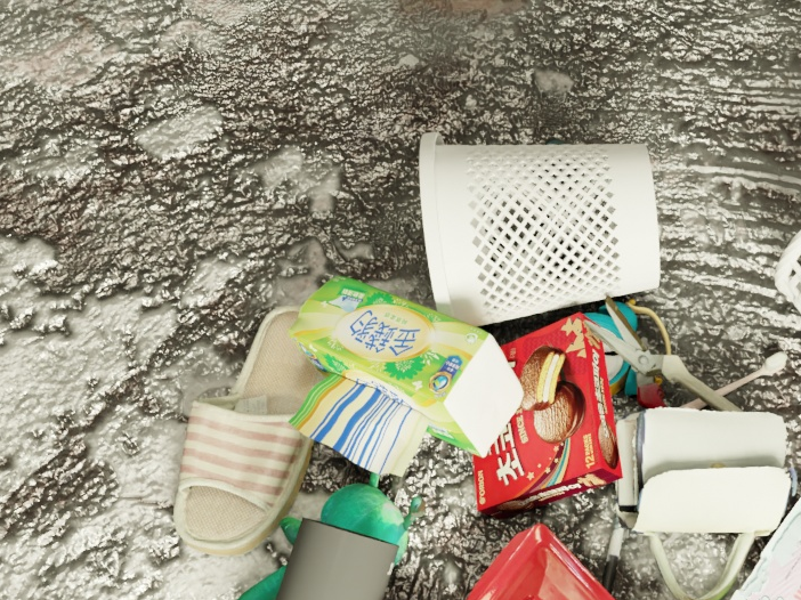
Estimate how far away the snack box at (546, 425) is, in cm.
95.6
